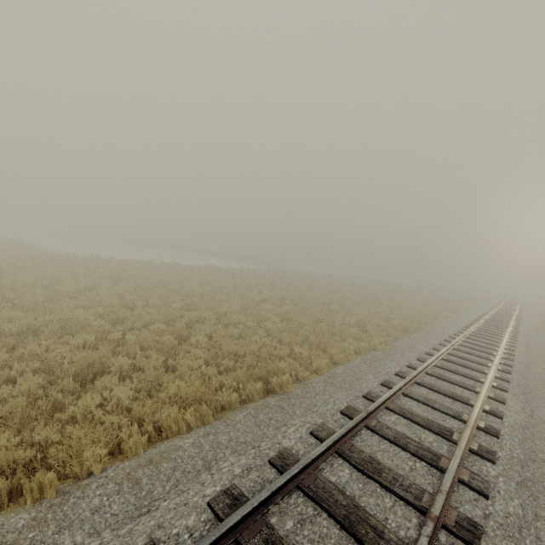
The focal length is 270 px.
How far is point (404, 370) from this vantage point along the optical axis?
8516 mm

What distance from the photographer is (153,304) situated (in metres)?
12.9

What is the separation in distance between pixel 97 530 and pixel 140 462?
0.97 meters

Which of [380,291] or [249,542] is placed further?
[380,291]

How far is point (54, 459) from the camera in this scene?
4098 mm

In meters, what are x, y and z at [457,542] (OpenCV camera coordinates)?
(2.28, 3.32, 3.36)

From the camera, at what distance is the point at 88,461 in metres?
3.77

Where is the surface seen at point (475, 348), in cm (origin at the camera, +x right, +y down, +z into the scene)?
(900, 338, 1207)

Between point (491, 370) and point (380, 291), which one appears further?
point (380, 291)

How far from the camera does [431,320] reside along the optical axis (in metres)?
18.0

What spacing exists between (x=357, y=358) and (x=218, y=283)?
529 inches

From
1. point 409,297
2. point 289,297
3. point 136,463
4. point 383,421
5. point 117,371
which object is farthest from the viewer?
point 409,297

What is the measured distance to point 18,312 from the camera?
9312 mm

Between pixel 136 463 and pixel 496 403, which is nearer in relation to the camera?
pixel 136 463

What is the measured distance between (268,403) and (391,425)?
2.56 m

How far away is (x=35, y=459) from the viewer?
4.42 metres

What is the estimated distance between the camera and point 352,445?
4707 millimetres

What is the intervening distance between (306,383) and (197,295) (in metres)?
11.1

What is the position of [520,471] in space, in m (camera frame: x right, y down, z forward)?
(4.41, 3.53, 4.84)

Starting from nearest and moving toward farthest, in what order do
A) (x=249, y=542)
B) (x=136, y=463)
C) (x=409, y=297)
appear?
(x=249, y=542)
(x=136, y=463)
(x=409, y=297)

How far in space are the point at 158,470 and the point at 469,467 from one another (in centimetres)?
511

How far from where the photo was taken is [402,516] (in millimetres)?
3586
